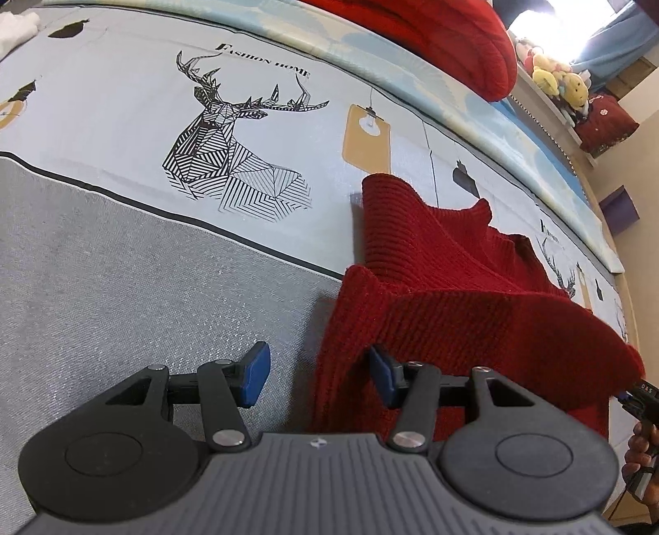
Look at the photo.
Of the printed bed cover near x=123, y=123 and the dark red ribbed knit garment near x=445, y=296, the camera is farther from the printed bed cover.
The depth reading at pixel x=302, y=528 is four centimetres.
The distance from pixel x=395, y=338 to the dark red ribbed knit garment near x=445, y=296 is four centimetres.
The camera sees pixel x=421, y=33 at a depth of forty-eight centimetres.
